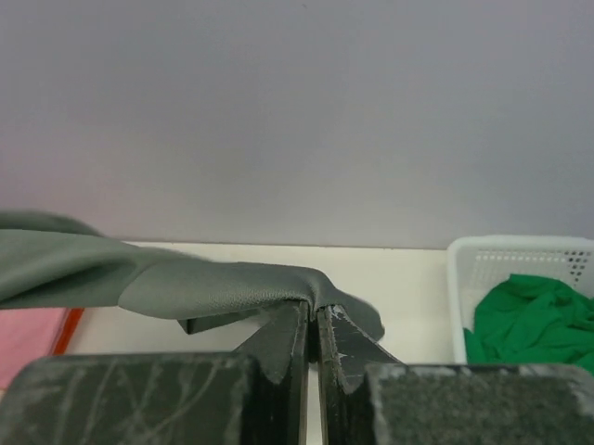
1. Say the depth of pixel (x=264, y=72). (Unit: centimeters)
48.1 centimeters
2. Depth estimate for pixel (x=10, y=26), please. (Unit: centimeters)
47.9 centimeters
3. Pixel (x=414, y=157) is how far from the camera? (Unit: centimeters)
55.0 centimeters
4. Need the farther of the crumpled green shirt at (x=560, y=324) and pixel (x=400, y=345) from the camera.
Pixel (x=400, y=345)
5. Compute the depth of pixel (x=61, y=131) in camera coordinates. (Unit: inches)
23.9 inches
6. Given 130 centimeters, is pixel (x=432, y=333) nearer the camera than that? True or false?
True
